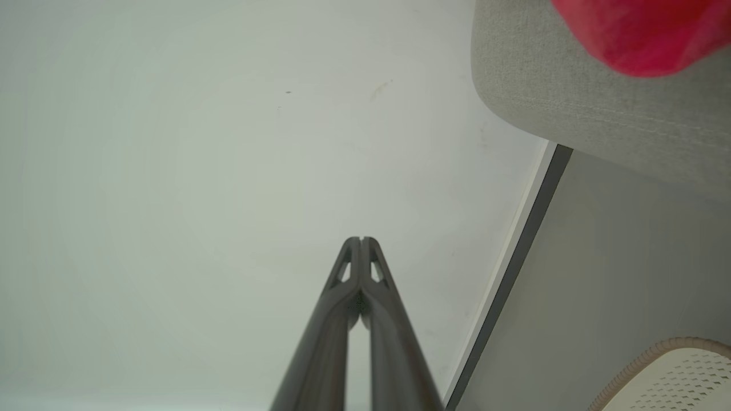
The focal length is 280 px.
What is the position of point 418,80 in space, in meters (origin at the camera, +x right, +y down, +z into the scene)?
(0.098, -0.267, 0.496)

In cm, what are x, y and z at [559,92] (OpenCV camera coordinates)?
(15.6, -10.8, 21.5)

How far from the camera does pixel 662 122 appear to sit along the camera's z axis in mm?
146

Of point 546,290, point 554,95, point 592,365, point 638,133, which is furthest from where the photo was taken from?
point 546,290

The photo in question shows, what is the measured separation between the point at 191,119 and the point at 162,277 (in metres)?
0.398

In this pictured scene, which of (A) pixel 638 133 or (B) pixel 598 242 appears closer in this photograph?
(A) pixel 638 133

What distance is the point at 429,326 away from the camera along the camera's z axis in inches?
31.22

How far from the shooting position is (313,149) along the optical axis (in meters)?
0.544

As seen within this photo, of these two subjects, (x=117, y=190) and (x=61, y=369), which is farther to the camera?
(x=61, y=369)

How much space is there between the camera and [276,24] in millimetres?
445

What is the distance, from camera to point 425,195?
603 millimetres

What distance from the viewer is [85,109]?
48.2 centimetres

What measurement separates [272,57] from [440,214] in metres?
0.449

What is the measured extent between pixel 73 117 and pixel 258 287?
0.493 metres

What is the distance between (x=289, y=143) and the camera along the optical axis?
21.13 inches

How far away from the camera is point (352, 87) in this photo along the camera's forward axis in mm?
495

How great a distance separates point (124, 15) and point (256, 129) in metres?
0.261

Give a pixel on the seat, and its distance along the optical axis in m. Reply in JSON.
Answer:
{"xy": [594, 108], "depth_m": 0.190}
